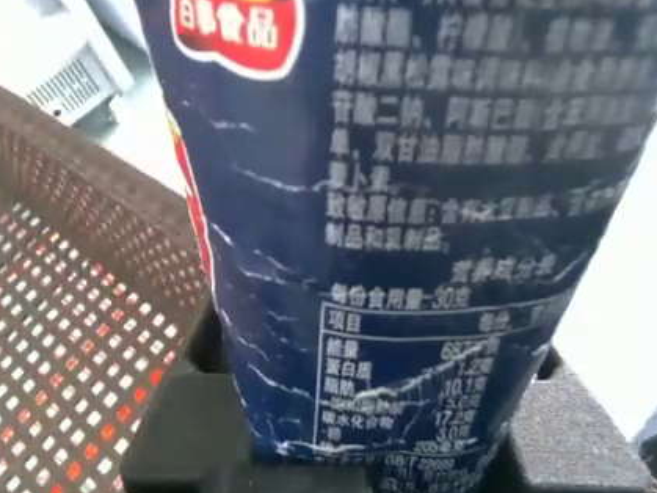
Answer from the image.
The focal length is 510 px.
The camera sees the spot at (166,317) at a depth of 27cm.
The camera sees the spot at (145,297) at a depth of 28cm.
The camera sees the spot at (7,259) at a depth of 30cm.
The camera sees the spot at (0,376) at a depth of 27cm.
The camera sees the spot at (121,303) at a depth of 28cm.
